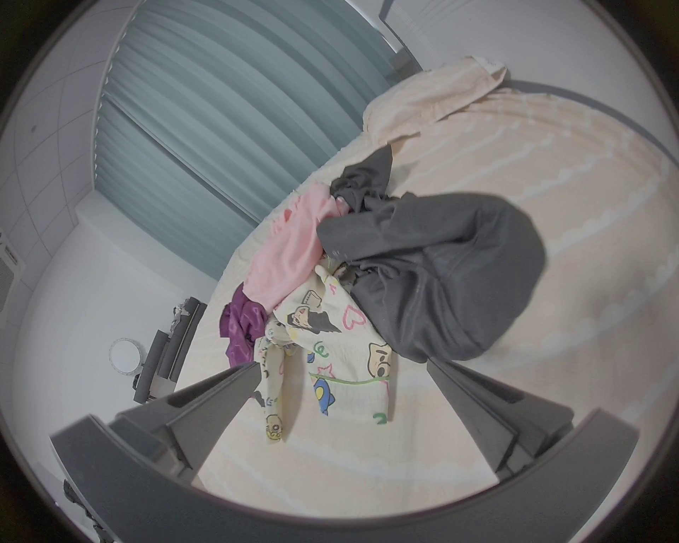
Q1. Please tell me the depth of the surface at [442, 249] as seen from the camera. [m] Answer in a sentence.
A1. From the viewpoint of this photo, the surface at [442, 249] is 0.123m away.

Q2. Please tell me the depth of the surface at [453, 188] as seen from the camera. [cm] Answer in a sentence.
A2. The depth of the surface at [453, 188] is 21.9cm.

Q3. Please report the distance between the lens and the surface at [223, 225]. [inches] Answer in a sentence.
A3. The surface at [223, 225] is at a depth of 68.7in.

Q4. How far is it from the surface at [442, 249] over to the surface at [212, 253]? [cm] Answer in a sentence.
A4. The vector from the surface at [442, 249] to the surface at [212, 253] has a length of 266.3cm.

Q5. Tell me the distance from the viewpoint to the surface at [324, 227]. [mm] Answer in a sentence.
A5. The surface at [324, 227] sits 219mm from the camera.

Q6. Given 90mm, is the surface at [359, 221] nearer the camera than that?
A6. No.

